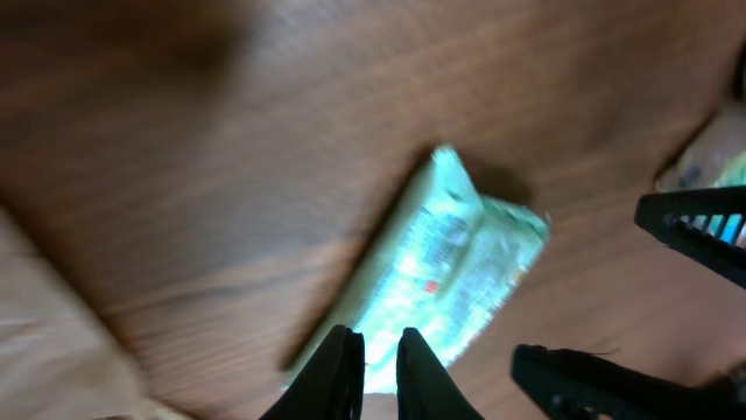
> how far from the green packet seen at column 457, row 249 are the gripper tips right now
0.065 meters
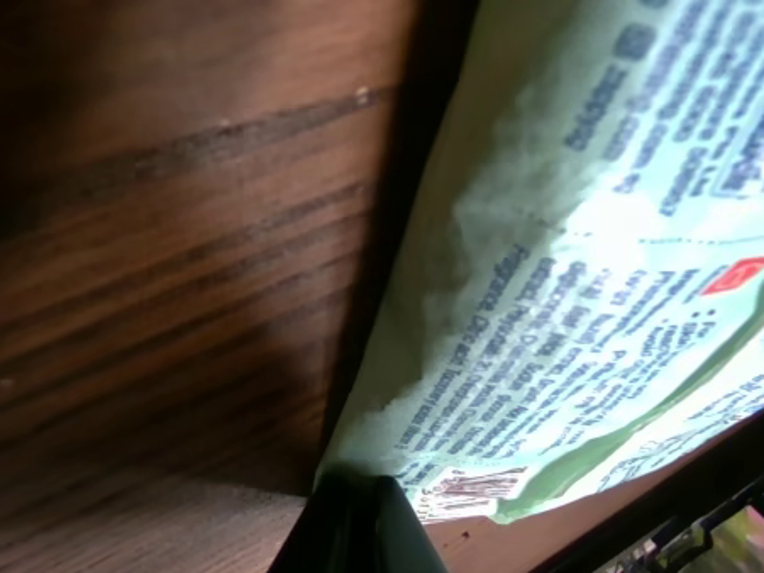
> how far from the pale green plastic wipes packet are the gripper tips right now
0.060 meters
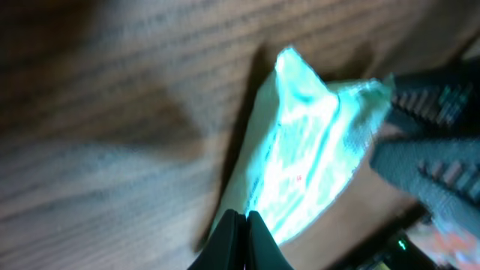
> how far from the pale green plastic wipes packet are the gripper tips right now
0.050 meters
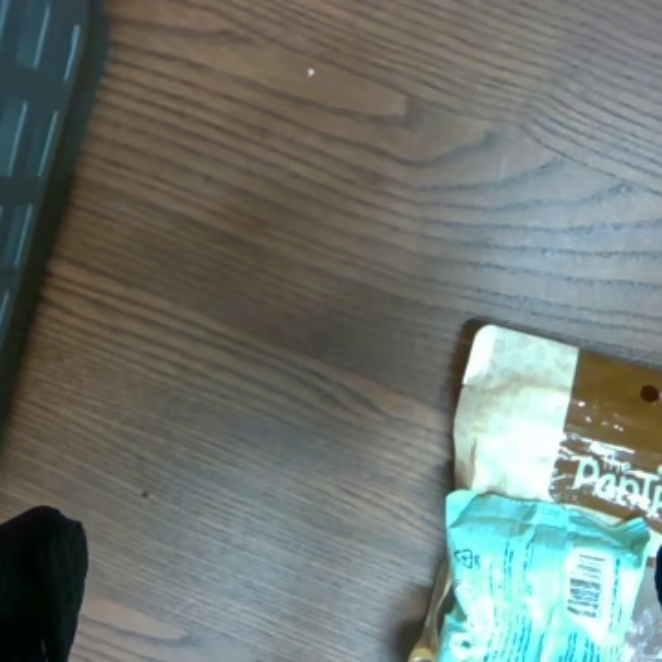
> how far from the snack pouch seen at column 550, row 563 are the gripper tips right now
0.169 meters
